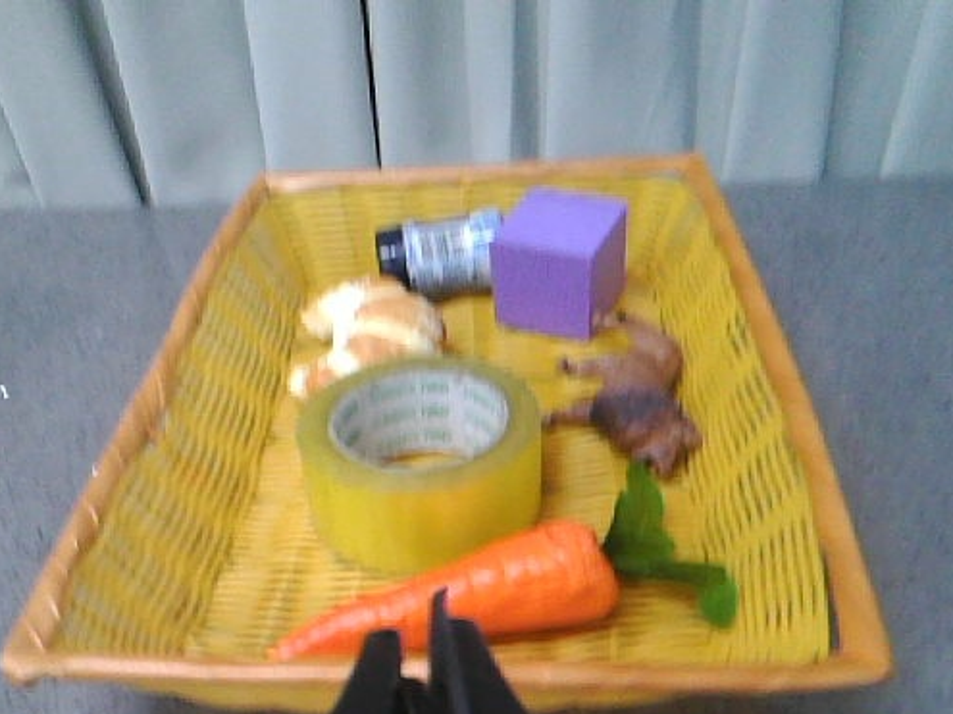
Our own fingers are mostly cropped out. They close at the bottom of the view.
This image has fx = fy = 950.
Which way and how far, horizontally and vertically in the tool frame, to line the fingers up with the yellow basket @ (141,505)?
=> 4.6 inches left, 3.8 inches down
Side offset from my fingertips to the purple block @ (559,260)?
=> 3.0 inches right
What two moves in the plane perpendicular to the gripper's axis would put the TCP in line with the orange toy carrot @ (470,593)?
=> 0.8 inches right, 4.4 inches down
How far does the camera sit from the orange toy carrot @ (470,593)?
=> 14.2 inches
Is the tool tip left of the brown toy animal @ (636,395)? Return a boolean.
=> True
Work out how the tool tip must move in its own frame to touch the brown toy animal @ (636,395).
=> 4.1 inches right, 2.7 inches down, 13.2 inches forward
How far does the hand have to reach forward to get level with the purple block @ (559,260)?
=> 16.2 inches
